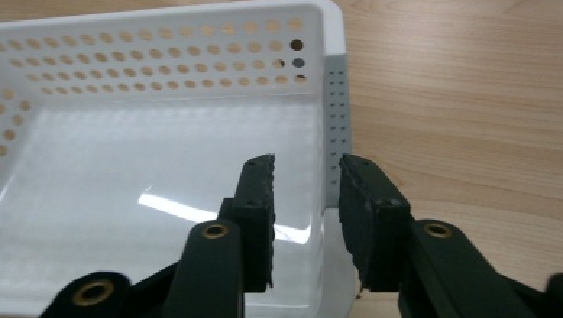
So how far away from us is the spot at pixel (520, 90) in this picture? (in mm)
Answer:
216 millimeters.
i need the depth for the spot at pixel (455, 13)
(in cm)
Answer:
25.8 centimeters.
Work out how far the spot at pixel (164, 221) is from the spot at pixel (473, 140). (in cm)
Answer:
20.8 centimeters.
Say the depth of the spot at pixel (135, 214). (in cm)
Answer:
20.8 centimeters.
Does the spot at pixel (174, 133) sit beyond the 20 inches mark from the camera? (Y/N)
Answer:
N.
